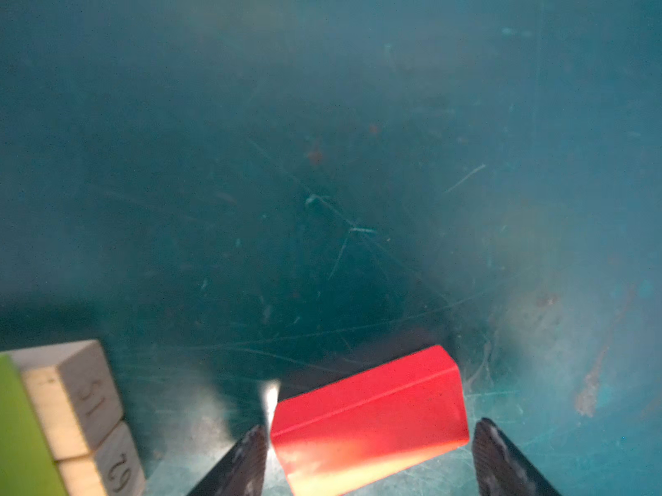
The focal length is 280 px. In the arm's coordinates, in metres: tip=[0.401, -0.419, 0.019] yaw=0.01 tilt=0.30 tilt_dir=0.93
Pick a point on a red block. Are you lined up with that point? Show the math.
Red block: pixel (369, 420)
Where the gripper would land: (368, 429)
Offset right in the image: about -0.001 m
Offset up in the image: about 0.011 m
Image right, in the arm's axes = (cos(yaw), sin(yaw)) = (cos(0.01), sin(0.01)) = (1.000, 0.010)
Image up, in the arm's axes = (-sin(yaw), cos(yaw)) = (-0.010, 1.000)
Move = offset right * image right + offset up * image up = -0.001 * (1.000, 0.010) + 0.011 * (-0.010, 1.000) = (-0.001, 0.011) m
New position = tip + move = (0.401, -0.419) + (-0.001, 0.011) = (0.400, -0.408) m
Length of the move = sqrt((-0.001)^2 + 0.011^2) = 0.011 m
Lined up (within 0.02 m)? 0.011 < 0.02, so yes
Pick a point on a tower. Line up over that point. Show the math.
Tower: pixel (75, 395)
Where the gripper would land: (368, 429)
Offset right in the image: about -0.078 m
Offset up in the image: about 0.025 m
Image right, in the arm's axes = (cos(yaw), sin(yaw)) = (cos(0.01), sin(0.01)) = (1.000, 0.010)
Image up, in the arm's axes = (-sin(yaw), cos(yaw)) = (-0.010, 1.000)
Move = offset right * image right + offset up * image up = -0.078 * (1.000, 0.010) + 0.025 * (-0.010, 1.000) = (-0.078, 0.024) m
New position = tip + move = (0.401, -0.419) + (-0.078, 0.024) = (0.323, -0.395) m
Length of the move = sqrt((-0.078)^2 + 0.024^2) = 0.082 m
Lined up before moving (within 0.02 m)? 0.082 >= 0.02, so no
